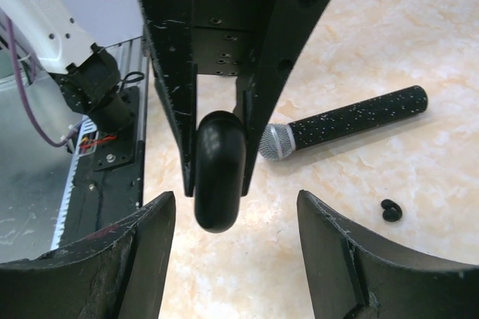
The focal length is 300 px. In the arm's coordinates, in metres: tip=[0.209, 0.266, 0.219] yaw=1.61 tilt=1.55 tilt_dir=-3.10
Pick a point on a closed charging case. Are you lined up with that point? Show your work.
Closed charging case: at (217, 172)
Where the gripper would land if lowered vertically: (236, 198)
Error right in the image ≈ -0.006 m
Error up in the image ≈ 0.003 m
Image right, in the arm's axes = (cos(yaw), sin(yaw)) = (cos(1.61), sin(1.61)) = (-0.039, 0.999)
Image up, in the arm's axes = (-sin(yaw), cos(yaw)) = (-0.999, -0.039)
Move = error right × image right + error up × image up = -0.006 × (-0.039, 0.999) + 0.003 × (-0.999, -0.039) = (-0.003, -0.006) m
Goal = tip + move = (0.209, 0.266) + (-0.003, -0.006) = (0.206, 0.260) m
Length of the move = √((-0.003)² + (-0.006)²) = 0.007 m
Lined up (within 0.02 m)? 0.007 < 0.02, so yes
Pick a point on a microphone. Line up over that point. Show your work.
Microphone: at (345, 122)
Where the gripper would land if lowered vertically: (236, 198)
Error right in the image ≈ 0.109 m
Error up in the image ≈ 0.202 m
Image right, in the arm's axes = (cos(yaw), sin(yaw)) = (cos(1.61), sin(1.61)) = (-0.039, 0.999)
Image up, in the arm's axes = (-sin(yaw), cos(yaw)) = (-0.999, -0.039)
Move = error right × image right + error up × image up = 0.109 × (-0.039, 0.999) + 0.202 × (-0.999, -0.039) = (-0.206, 0.101) m
Goal = tip + move = (0.209, 0.266) + (-0.206, 0.101) = (0.003, 0.367) m
Length of the move = √((-0.206)² + 0.101²) = 0.229 m
Lined up before moving (within 0.02 m)? 0.229 ≥ 0.02, so no
